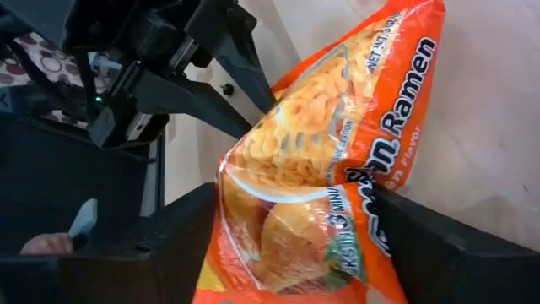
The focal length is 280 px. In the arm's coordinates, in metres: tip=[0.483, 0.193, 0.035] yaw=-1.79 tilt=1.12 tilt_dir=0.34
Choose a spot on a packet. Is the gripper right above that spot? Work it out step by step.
Packet: pixel (299, 250)
Going straight down, the gripper lands at: (295, 198)
Gap right in the picture ≈ 0.004 m
Gap up in the picture ≈ -0.021 m
Picture right, in the arm's axes = (cos(yaw), sin(yaw)) = (cos(-1.79), sin(-1.79)) = (-0.217, -0.976)
Picture up, in the arm's axes = (-sin(yaw), cos(yaw)) = (0.976, -0.217)
Move = gap right × picture right + gap up × picture up = 0.004 × (-0.217, -0.976) + (-0.021) × (0.976, -0.217) = (-0.021, 0.001) m
Target = tip + move = (0.483, 0.193) + (-0.021, 0.001) = (0.462, 0.194) m
Distance to move = √((-0.021)² + 0.001²) = 0.021 m
Lined up (within 0.02 m)? 0.021 ≥ 0.02, so no
